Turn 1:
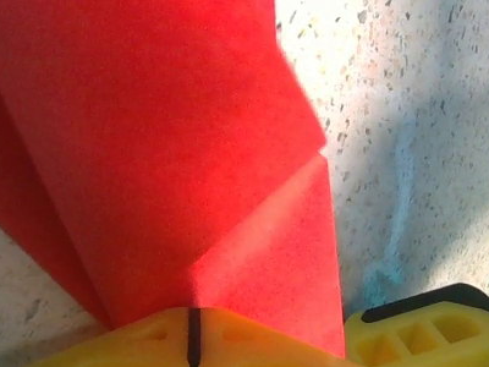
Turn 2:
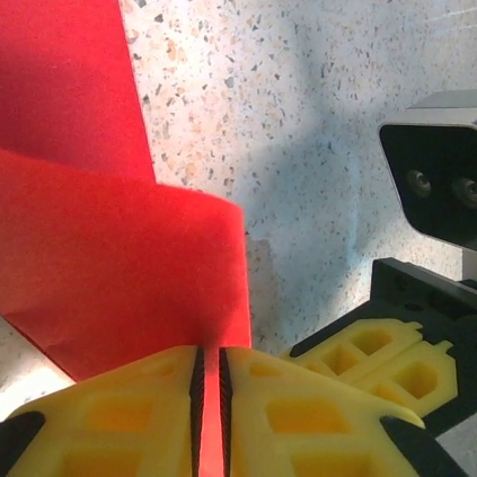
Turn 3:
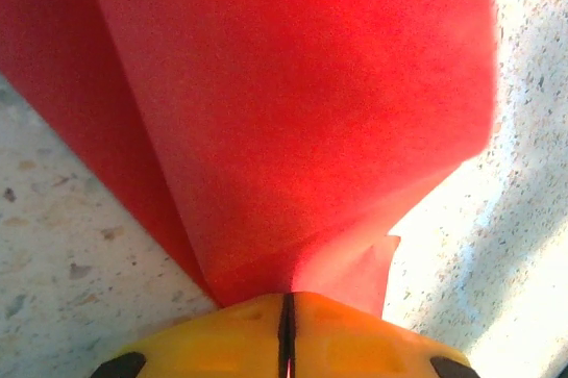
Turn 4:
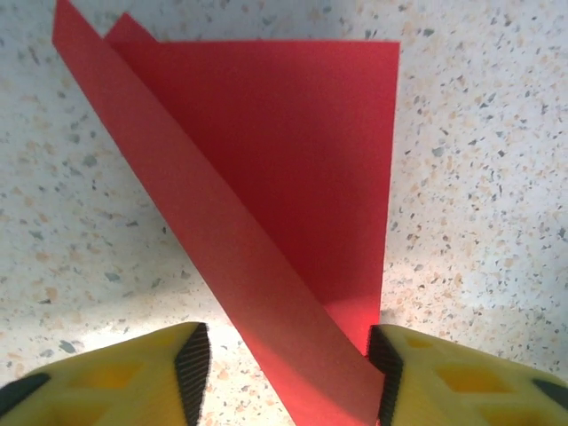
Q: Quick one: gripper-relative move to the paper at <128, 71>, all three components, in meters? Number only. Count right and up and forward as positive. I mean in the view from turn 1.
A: (-0.010, 0.052, 0.000)
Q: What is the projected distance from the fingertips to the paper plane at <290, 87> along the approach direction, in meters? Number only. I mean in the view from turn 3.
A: 0.005
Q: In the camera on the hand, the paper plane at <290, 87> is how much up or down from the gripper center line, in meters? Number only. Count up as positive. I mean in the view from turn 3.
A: 0.051
